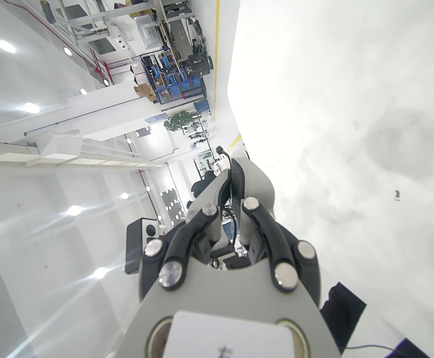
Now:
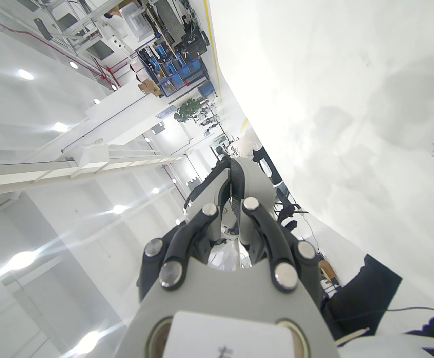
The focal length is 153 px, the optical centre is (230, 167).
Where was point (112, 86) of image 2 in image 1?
[105, 81]
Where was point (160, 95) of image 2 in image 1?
[154, 101]
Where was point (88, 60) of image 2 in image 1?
[85, 51]
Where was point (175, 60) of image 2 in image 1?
[178, 74]
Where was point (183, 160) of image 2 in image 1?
[162, 169]
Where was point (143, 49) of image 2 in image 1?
[148, 56]
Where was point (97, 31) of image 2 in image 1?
[106, 29]
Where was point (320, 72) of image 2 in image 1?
[322, 125]
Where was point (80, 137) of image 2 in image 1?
[52, 124]
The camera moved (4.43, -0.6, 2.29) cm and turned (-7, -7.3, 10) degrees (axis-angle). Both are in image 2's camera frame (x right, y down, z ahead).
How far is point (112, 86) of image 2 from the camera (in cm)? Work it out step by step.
Same point in image 1: (105, 81)
Lens distortion: small
With the camera's turn undone = (105, 81) rotated by (7, 7.3, -10) degrees = (114, 86)
Disparity in x = 114 − 112 = 2 px, too small to triangulate
Depth ≈ 580.9 cm
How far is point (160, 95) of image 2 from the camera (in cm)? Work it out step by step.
Same point in image 1: (154, 101)
Lens distortion: small
With the camera's turn undone = (154, 101) rotated by (7, 7.3, -10) degrees = (162, 95)
Disparity in x = 162 − 160 = 2 px, too small to triangulate
Depth ≈ 449.9 cm
